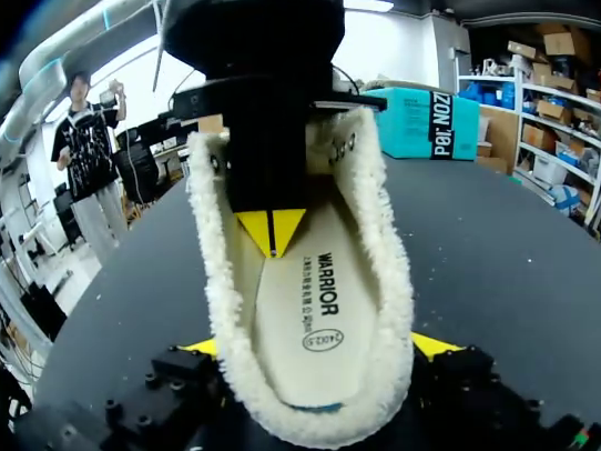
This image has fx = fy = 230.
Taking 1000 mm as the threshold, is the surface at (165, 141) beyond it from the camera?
Yes
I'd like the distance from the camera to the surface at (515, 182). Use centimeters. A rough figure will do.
30 cm
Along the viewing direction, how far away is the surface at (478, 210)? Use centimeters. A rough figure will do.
21 cm
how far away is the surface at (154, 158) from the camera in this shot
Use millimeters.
2246 mm
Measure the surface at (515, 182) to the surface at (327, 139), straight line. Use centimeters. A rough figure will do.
41 cm
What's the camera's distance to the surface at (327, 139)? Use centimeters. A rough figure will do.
15 cm
